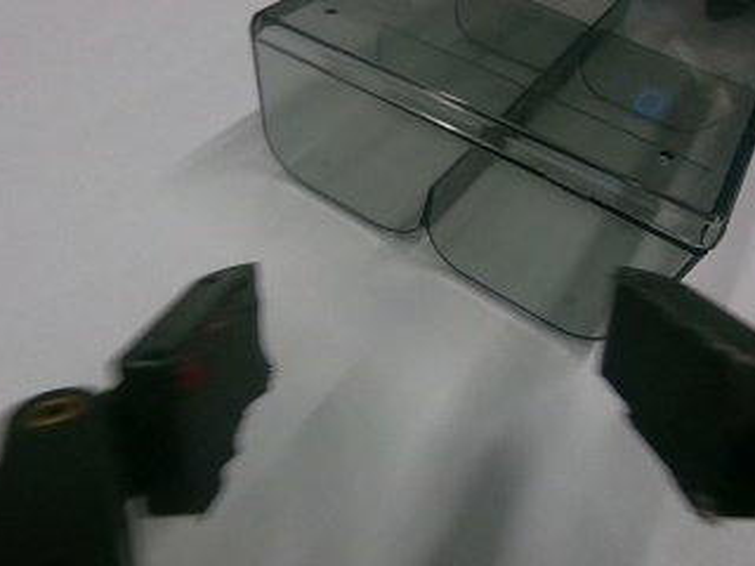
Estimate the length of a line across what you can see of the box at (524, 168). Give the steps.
Physical size ≈ 12.4 cm
Edge pixels: (284, 168), (746, 168)
Size in pixels = 746 − 284 = 462 px
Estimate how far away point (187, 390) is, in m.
0.066
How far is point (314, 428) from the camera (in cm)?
12.0
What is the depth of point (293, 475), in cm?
11.3
